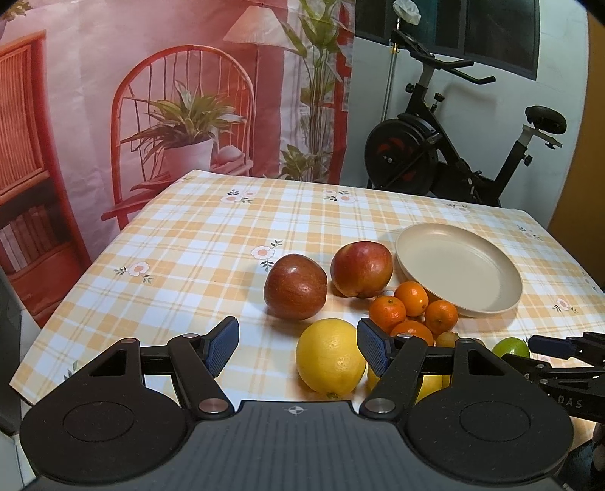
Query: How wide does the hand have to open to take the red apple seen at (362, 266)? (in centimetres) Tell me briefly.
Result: Looks like 6.7cm.
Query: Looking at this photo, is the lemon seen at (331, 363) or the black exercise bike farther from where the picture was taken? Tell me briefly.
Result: The black exercise bike is the more distant one.
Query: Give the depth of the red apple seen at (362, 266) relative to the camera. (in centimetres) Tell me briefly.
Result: I'd estimate 27.8cm.
